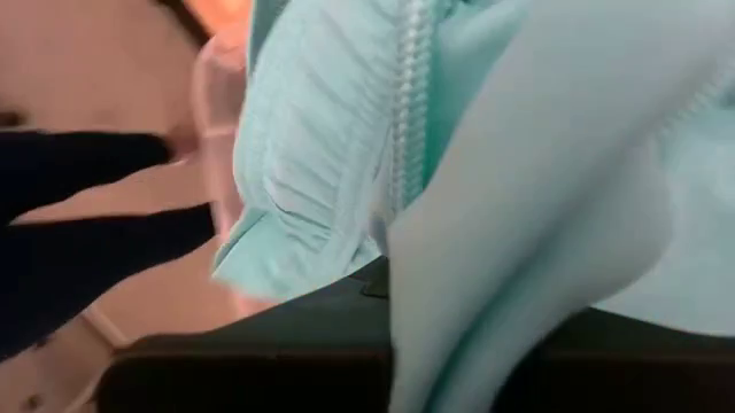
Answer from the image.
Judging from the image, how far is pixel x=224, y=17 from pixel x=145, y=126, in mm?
1066 millimetres
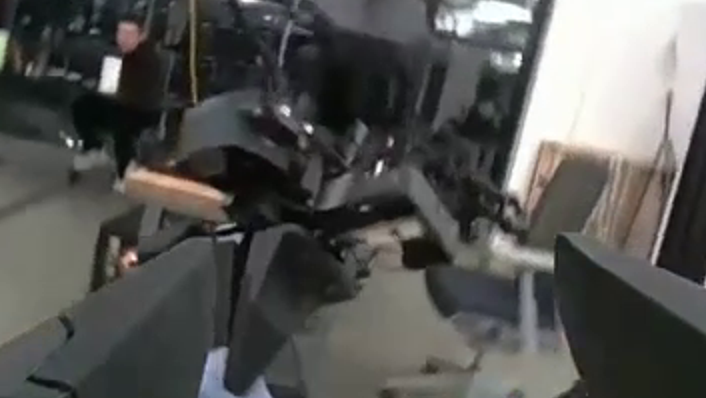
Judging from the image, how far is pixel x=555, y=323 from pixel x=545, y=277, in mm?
198 millimetres
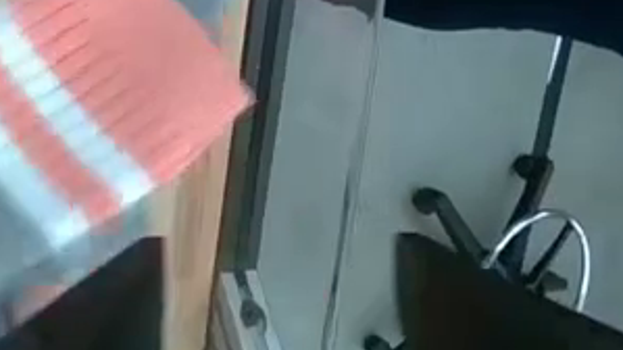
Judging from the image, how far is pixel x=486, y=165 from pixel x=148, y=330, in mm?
1696 millimetres
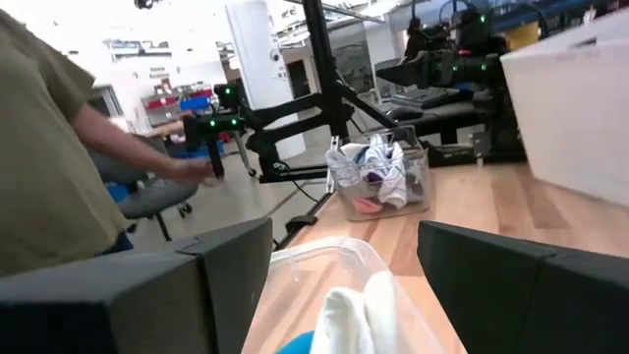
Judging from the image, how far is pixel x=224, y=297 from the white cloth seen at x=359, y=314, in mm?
75 millimetres
